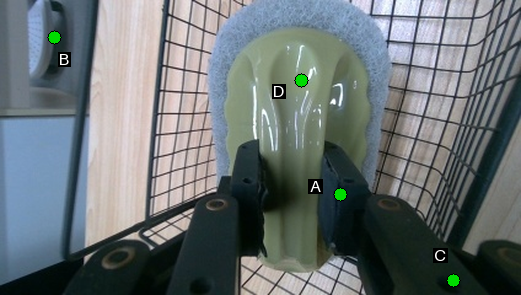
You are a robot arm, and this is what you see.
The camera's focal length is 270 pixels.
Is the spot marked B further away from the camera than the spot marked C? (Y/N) Y
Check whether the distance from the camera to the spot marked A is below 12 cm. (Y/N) Y
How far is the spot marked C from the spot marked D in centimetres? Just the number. 6.4
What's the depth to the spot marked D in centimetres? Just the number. 8.7
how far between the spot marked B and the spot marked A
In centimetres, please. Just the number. 188.9
